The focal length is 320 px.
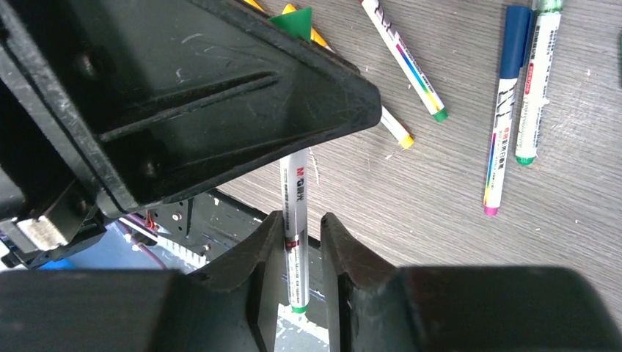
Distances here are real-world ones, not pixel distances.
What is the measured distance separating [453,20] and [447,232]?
0.535 ft

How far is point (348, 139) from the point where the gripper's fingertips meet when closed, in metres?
0.139

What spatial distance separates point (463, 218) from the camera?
0.257m

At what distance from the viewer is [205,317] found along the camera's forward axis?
4.8 cm

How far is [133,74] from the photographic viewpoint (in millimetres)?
83

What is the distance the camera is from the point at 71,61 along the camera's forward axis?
72 millimetres

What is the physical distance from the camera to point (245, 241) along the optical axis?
0.103 meters

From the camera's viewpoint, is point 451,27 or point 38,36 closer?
point 38,36

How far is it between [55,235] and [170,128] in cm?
3.9

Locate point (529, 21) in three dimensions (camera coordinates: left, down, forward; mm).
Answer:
(-132, -94, 186)

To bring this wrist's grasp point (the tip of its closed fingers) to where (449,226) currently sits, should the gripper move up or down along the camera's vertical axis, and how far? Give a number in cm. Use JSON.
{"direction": "down", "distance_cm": 2.1}

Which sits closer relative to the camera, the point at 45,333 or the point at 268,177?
the point at 45,333

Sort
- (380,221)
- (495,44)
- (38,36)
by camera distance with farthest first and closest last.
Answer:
1. (380,221)
2. (495,44)
3. (38,36)

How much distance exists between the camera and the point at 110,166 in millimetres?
80

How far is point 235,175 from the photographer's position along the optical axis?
0.316 ft

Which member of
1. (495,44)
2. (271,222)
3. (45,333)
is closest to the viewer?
(45,333)

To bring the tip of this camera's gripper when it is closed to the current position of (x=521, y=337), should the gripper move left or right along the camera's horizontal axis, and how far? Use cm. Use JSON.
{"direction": "right", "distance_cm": 2.3}

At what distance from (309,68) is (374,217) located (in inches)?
8.62

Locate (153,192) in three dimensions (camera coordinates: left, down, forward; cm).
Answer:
(4.4, 0.4, 9.1)

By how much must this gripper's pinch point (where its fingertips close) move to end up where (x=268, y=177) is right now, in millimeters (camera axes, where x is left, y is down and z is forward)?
(36, -20, 175)

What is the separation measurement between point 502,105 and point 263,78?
7.29 inches

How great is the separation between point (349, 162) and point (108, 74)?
217mm

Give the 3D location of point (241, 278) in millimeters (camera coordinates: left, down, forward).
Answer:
(15, 22, 72)

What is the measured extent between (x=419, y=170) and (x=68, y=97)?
0.236 metres

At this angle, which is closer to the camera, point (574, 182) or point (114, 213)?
point (114, 213)

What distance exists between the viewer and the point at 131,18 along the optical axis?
76 millimetres

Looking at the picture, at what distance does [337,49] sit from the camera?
0.245m
